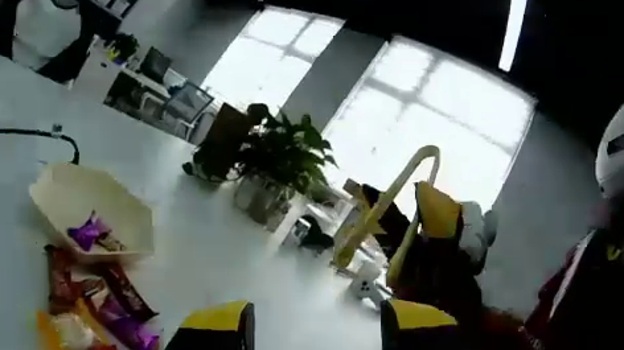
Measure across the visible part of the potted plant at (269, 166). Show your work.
True size ≈ 31.1 cm
Opposite edges: (237, 159), (323, 180)
Size in the image = √((323 − 237)² + (180 − 159)²) = 89 px
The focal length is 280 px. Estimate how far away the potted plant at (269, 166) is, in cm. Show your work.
Depth = focal length × true size ÷ size in the image = 280 × 31.1 ÷ 89 = 97.8 cm
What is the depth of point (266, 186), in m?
0.849
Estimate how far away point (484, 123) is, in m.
2.170
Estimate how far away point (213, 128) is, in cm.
103.4
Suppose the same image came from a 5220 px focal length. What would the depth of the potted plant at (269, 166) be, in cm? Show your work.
Depth = focal length × true size ÷ size in the image = 5220 × 31.1 ÷ 89 = 1824.1 cm
